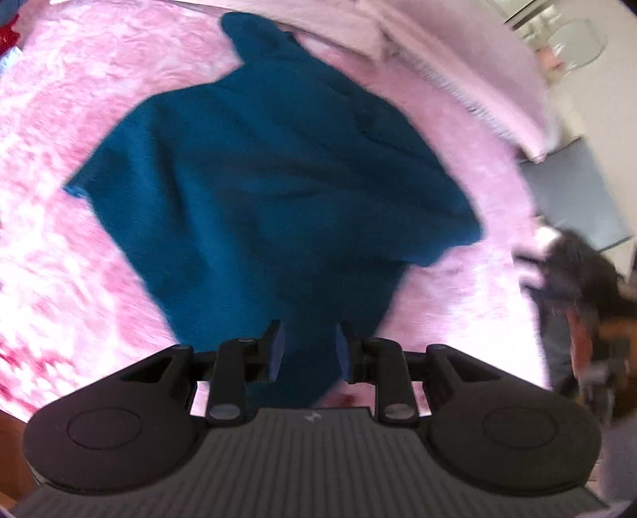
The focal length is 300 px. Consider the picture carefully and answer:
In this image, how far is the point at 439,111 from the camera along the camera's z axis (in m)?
0.600

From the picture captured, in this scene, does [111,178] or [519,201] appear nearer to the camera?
[111,178]

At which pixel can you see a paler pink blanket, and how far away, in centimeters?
(458, 60), 55.5 centimeters

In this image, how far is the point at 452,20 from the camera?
0.483 m

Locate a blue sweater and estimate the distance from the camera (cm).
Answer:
[271, 191], 35.0 cm

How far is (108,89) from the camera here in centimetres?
29.8

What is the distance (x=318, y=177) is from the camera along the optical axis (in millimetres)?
380

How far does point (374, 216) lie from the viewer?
389 millimetres

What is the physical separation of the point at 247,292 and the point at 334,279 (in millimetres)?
105

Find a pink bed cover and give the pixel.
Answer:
[72,100]

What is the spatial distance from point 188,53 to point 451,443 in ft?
1.751

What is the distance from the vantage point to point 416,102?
0.566m

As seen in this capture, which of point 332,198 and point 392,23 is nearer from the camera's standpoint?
point 332,198

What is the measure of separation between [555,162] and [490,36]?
461mm

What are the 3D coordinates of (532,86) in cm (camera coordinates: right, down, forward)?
(65.4, -49.9, 59.0)

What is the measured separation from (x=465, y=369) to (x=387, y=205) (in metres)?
0.347

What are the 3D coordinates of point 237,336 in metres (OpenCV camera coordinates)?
(-0.076, 0.083, 0.288)

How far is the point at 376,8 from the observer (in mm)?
442

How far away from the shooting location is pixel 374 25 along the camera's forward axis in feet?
1.520

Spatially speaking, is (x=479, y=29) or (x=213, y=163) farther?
(x=479, y=29)
